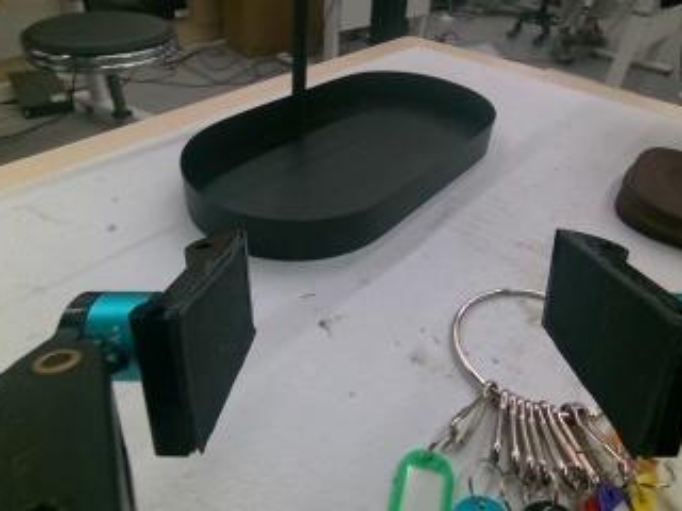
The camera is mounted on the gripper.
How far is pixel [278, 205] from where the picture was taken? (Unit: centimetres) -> 31.9
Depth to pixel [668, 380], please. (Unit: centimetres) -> 6.9
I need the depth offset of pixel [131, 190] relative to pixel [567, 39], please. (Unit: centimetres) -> -256.8
